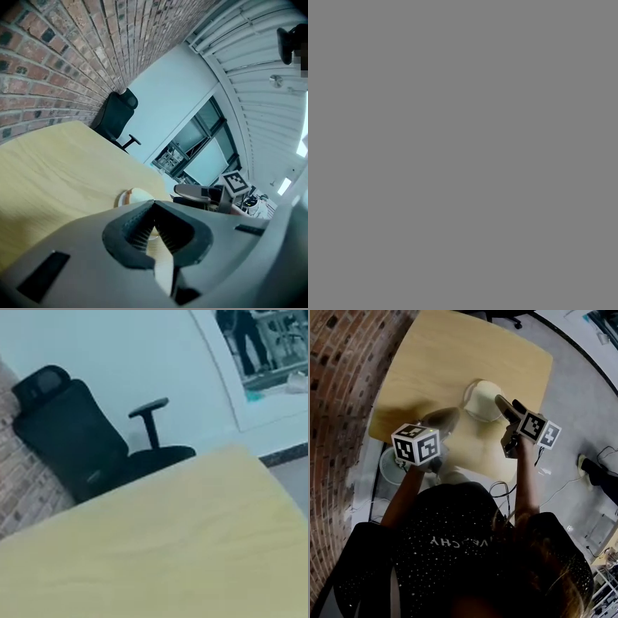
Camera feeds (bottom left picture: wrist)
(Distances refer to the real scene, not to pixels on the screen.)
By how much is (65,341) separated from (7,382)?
0.42 meters

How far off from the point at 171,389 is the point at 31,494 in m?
1.00

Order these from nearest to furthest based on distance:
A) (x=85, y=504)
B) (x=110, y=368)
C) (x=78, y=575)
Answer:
1. (x=78, y=575)
2. (x=85, y=504)
3. (x=110, y=368)

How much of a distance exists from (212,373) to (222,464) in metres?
1.15

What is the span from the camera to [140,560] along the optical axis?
0.24m

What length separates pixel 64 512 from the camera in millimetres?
429

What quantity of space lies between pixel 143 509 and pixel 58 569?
0.519 ft

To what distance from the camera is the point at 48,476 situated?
112.2 cm

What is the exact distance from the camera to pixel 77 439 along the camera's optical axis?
1.17 meters

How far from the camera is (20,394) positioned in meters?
1.01

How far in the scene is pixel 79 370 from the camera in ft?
4.25

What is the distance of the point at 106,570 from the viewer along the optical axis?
0.786ft

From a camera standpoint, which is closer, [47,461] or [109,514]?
[109,514]

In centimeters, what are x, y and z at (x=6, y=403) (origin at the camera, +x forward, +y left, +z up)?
(103.1, 75.6, 39.2)

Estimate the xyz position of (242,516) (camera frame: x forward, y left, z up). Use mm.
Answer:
(248, -99, -52)

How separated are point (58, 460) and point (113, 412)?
0.51 meters

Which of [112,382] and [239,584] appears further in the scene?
[112,382]

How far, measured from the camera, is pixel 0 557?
0.37 m

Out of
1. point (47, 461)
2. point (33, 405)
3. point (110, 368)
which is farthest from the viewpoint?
point (110, 368)

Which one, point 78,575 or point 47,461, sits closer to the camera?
point 78,575

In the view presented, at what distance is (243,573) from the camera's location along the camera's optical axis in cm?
18.8

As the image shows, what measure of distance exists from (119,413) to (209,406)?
21.30 inches

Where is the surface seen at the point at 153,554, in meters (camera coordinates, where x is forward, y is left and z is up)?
(0.240, -0.004, -0.101)
